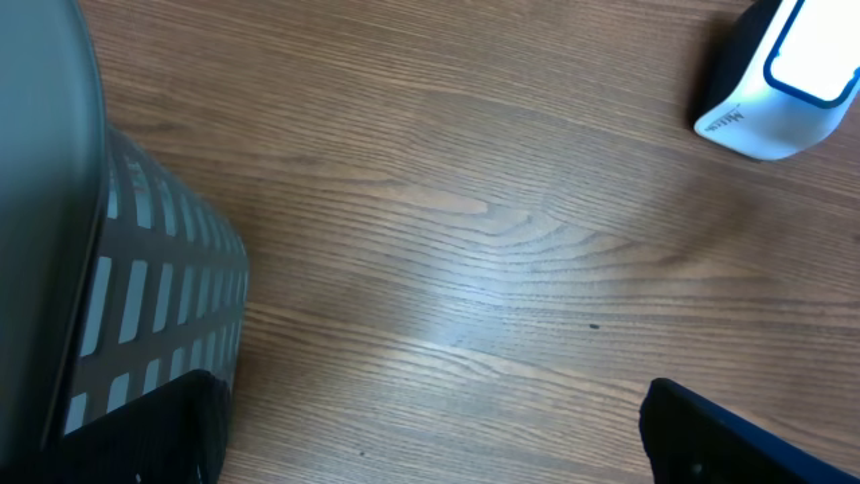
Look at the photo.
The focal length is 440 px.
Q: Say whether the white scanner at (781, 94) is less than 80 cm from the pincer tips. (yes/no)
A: Yes.
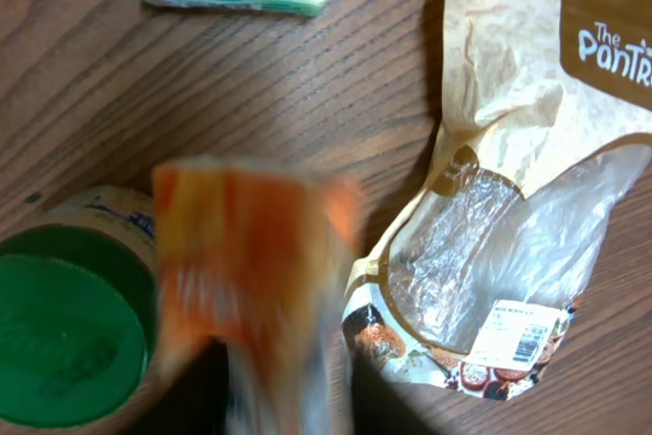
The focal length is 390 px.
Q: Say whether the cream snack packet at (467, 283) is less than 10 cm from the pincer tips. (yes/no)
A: No.
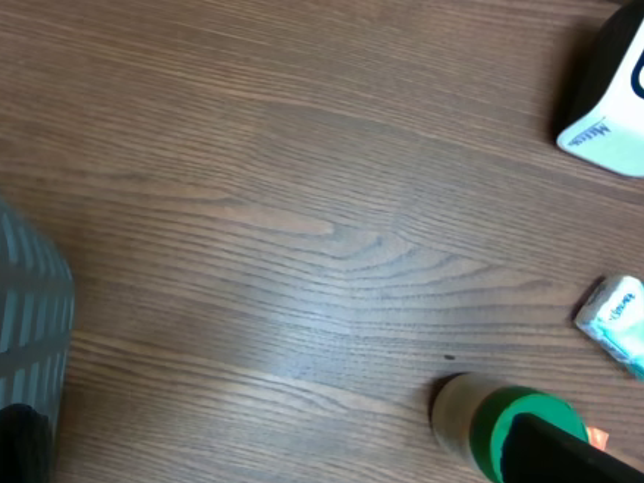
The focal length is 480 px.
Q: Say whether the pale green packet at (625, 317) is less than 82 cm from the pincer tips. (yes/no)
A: Yes.
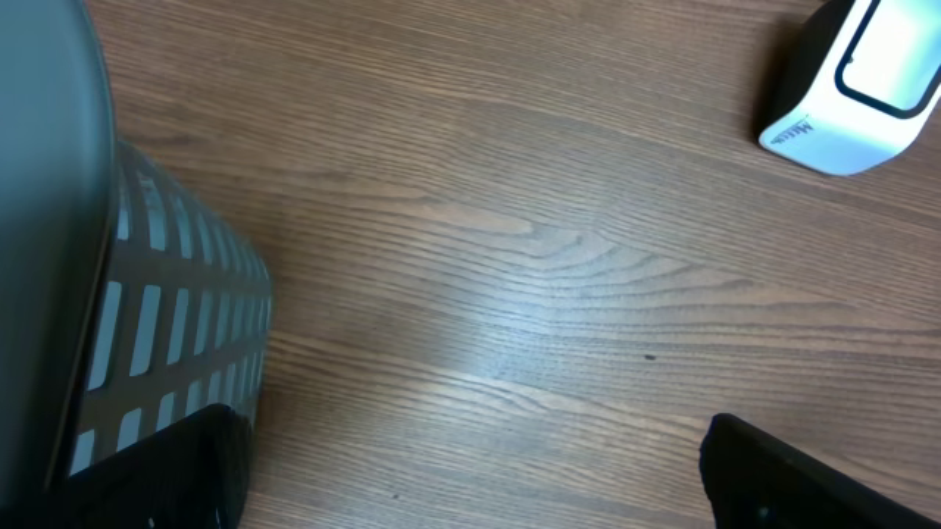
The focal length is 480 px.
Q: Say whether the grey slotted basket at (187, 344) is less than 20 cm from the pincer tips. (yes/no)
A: Yes.
